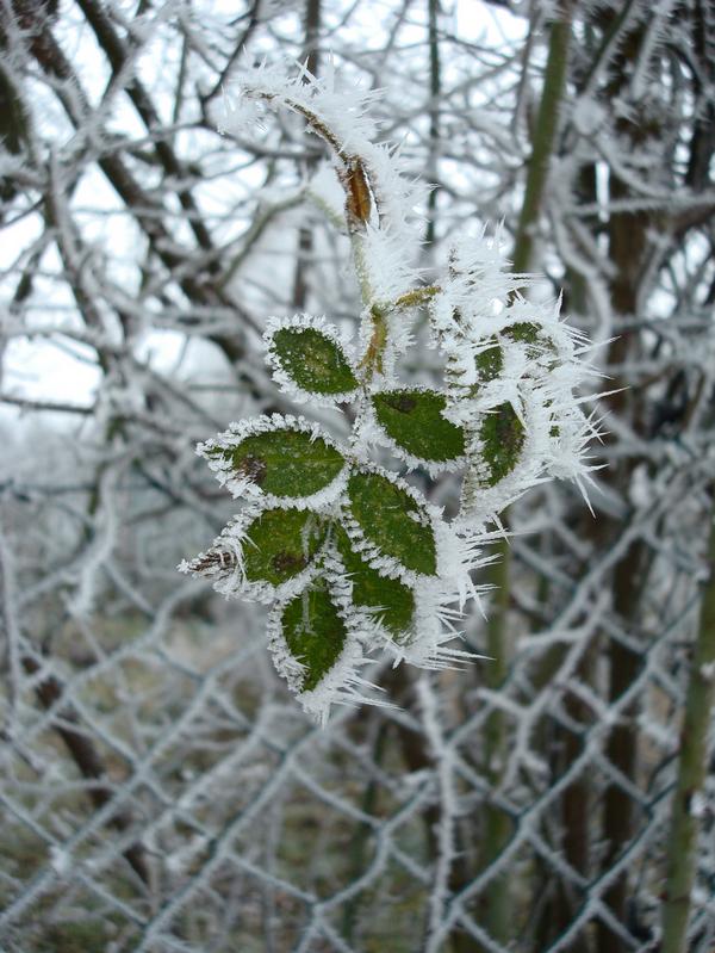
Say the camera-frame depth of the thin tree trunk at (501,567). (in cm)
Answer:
Roughly 60.2 cm.
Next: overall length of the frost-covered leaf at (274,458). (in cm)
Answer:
Around 3.4 cm long.
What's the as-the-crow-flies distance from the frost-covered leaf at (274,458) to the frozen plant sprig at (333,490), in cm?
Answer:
Best guess: 1.6 cm.
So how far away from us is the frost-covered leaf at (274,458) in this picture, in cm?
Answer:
It's 30.3 cm away.
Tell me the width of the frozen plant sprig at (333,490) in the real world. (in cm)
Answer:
8.9 cm wide.
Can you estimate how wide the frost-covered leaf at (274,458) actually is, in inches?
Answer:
0.7 in wide.
